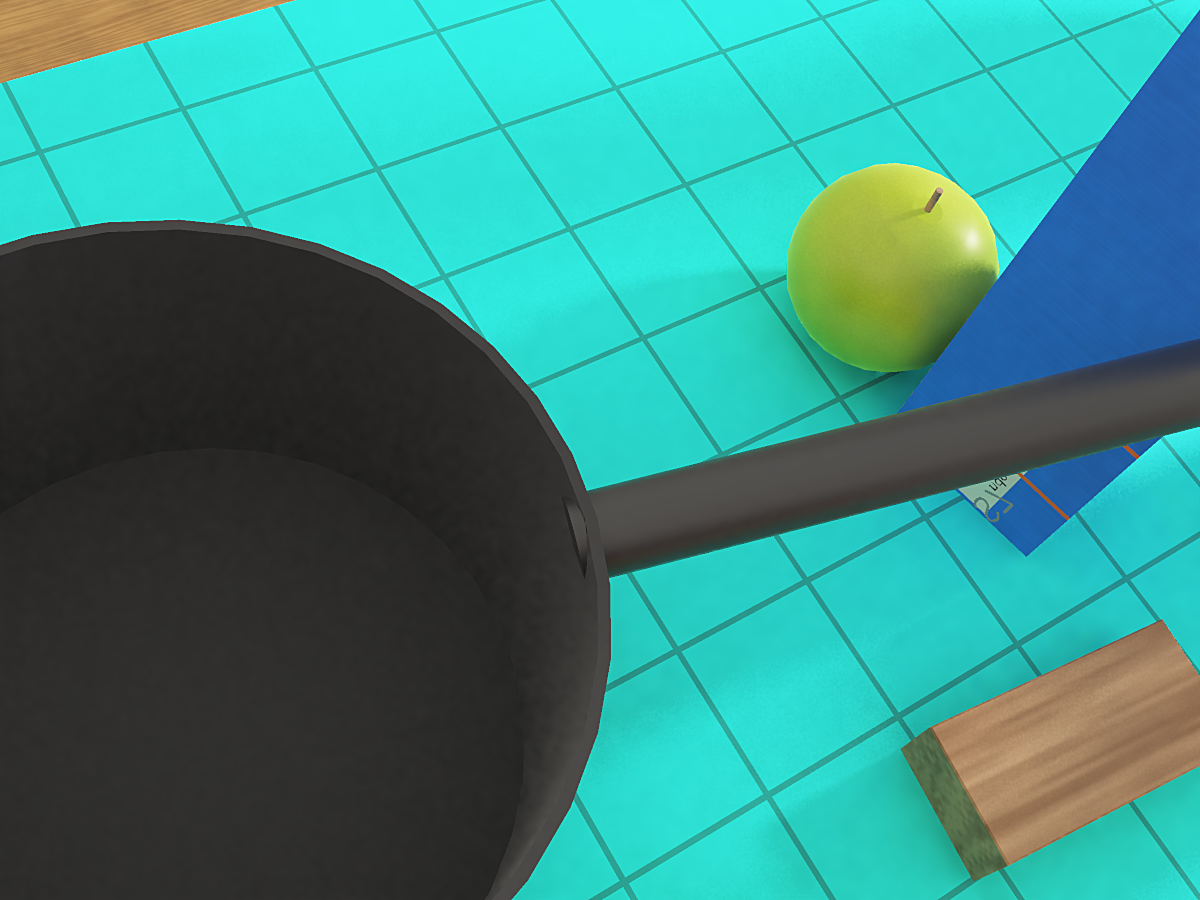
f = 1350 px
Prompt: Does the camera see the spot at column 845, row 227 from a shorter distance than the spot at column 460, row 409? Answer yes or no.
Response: No.

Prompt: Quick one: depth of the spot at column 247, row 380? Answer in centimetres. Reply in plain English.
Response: 39.6 cm.

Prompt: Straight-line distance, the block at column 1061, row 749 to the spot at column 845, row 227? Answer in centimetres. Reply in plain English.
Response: About 17.9 cm.

